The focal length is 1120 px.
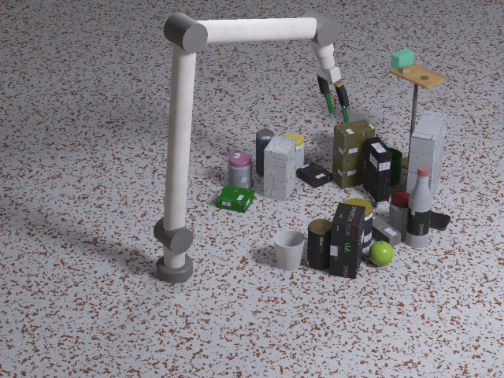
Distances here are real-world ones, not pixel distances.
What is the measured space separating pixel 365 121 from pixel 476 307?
681mm

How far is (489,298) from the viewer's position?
2.801 meters

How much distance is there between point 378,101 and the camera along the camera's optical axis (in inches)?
144.51

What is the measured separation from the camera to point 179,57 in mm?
2568

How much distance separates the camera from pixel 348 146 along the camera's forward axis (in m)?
3.151

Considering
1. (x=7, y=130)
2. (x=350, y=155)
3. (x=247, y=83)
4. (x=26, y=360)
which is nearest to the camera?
(x=26, y=360)

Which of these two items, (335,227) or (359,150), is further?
(359,150)

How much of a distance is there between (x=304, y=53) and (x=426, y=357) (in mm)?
1629

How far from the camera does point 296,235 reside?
114.44 inches

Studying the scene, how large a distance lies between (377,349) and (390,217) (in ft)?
1.608

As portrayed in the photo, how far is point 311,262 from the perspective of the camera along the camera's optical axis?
2.891m

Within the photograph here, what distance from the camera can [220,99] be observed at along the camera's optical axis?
3.682m

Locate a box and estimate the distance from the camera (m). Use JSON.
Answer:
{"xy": [428, 149], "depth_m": 3.025}

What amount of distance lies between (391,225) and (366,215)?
134 millimetres

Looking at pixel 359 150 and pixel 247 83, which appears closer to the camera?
pixel 359 150

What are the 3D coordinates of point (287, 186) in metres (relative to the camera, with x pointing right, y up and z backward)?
(0.101, 0.008, -3.161)

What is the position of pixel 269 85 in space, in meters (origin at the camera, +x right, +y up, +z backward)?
(0.059, 0.347, -3.765)

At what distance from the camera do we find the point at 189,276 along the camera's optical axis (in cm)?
286.3
